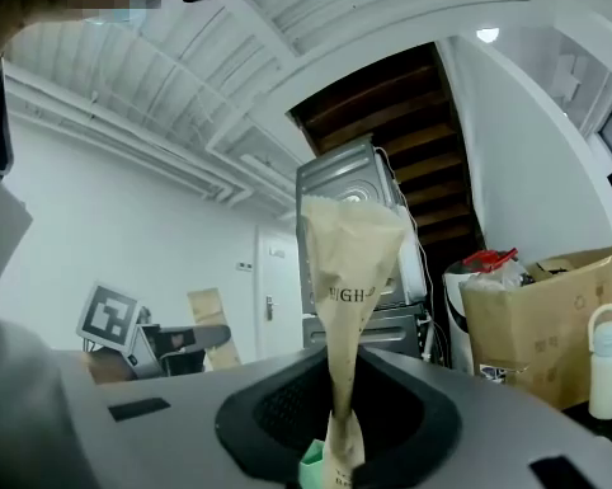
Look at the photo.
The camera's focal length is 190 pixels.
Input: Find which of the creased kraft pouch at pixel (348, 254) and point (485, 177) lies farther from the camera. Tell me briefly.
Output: Point (485, 177), by depth.
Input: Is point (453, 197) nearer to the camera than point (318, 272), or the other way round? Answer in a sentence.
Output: Point (318, 272) is in front.
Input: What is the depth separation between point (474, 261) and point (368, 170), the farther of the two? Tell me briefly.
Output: Looks like 27.8 cm.
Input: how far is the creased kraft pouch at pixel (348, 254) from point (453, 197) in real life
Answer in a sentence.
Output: It's about 210.2 cm.
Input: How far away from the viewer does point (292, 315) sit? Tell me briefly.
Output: About 272.1 cm from the camera.
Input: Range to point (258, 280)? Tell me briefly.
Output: 245.6 cm from the camera.
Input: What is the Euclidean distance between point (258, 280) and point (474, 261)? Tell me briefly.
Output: Roughly 231.2 cm in a straight line.
